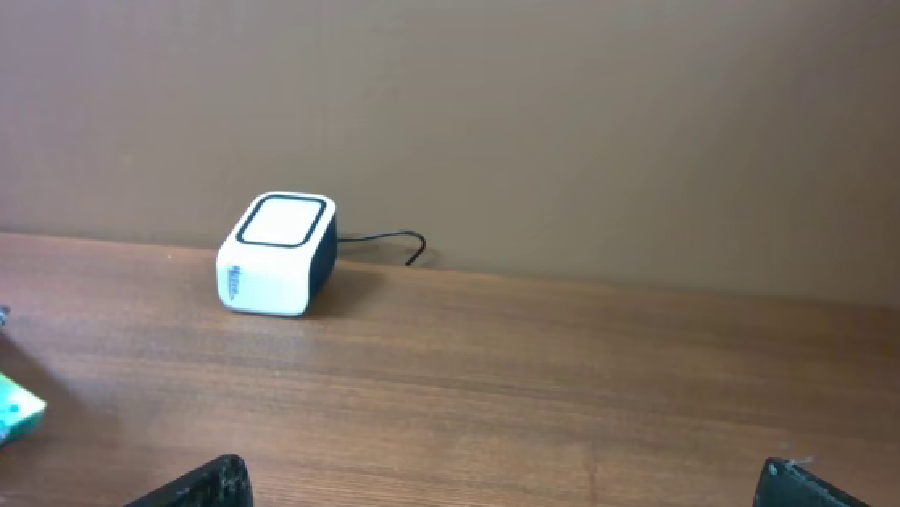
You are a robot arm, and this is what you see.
1. Which lateral direction should the white barcode scanner be displaced in so that it is horizontally centred in the frame, the camera remaining stationary?
right
2. Which lateral direction should the end effector move to get clear of the teal box seen at (18, 409)?
right
3. which direction in depth does the teal box seen at (18, 409) travel to get to the white barcode scanner: farther from the camera or closer to it?
farther
4. To be placed on the white barcode scanner, does the teal box seen at (18, 409) have to go down or up in the frame?
up
